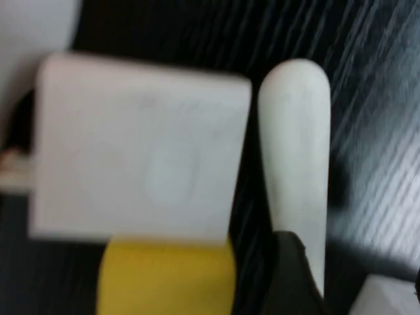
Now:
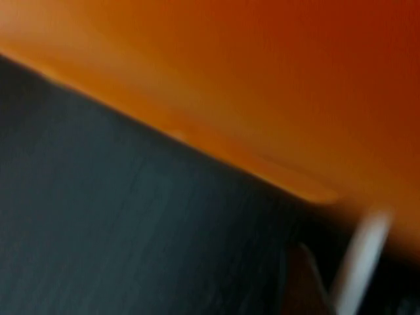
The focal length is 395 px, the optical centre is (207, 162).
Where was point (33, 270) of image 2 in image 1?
out of view
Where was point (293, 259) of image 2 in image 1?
on the gripper
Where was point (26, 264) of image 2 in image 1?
out of view
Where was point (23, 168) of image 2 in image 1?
out of view
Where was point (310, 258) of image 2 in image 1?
on the gripper
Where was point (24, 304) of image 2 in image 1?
out of view
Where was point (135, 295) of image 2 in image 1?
out of view
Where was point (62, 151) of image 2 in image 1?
out of view
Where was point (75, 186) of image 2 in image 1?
out of view
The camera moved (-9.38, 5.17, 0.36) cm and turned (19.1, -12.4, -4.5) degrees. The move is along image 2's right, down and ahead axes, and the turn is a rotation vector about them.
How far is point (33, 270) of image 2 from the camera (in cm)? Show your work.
Match in image 1: out of view, so can't triangulate
Depth ≈ 14.8 cm
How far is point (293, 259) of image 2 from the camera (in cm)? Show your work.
Match in image 1: it moves with the camera, so can't triangulate
Depth ≈ 9.3 cm
